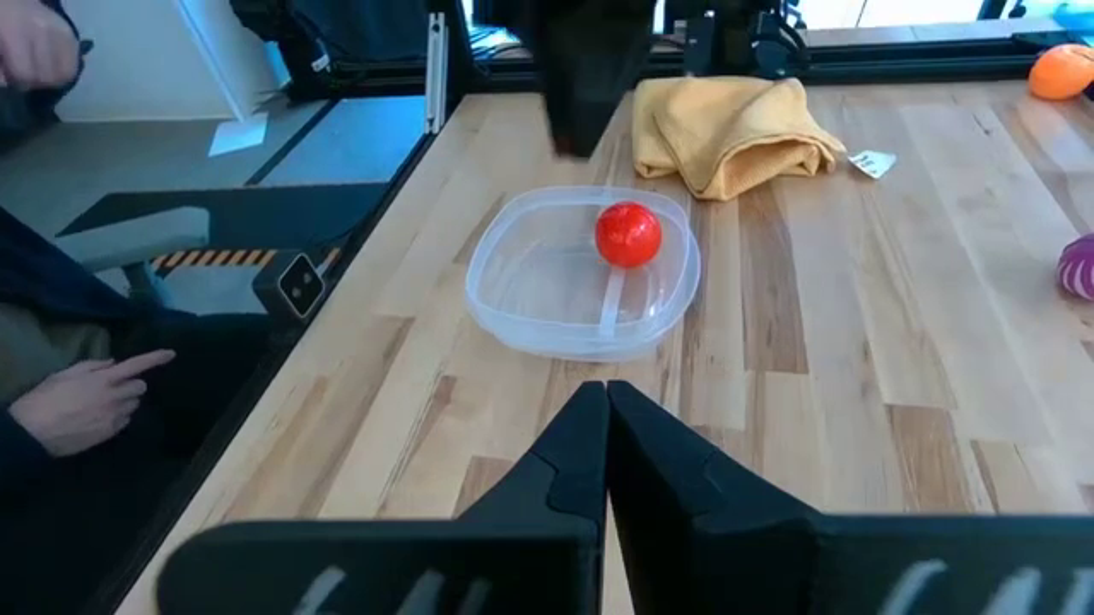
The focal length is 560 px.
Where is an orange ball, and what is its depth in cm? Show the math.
Location: (1062, 76)
Opposite edges: (1061, 45), (1061, 98)
Size in pixels = 98 − 45 = 53 px
True size ≈ 5.5 cm
Distance = focal length × true size / size in pixels = 560 × 5.5 / 53 = 58.1 cm
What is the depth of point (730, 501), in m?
0.061
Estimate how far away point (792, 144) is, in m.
0.543
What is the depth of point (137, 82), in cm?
273.5
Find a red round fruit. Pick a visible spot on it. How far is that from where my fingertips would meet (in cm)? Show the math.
Where the fingertips would meet: pixel (610, 403), depth ≈ 10.9 cm
Red round fruit: pixel (628, 224), depth ≈ 45.9 cm
Forward = object depth − fingertip depth = 45.9 − 10.9 = 35.0 cm
Right of the fingertips ≈ 4.9 cm
Down from the fingertips ≈ -8.8 cm
Distance = √(forward² + right² + down²) = √(35.0² + 4.9² + (-8.8)²) = 36.4 cm
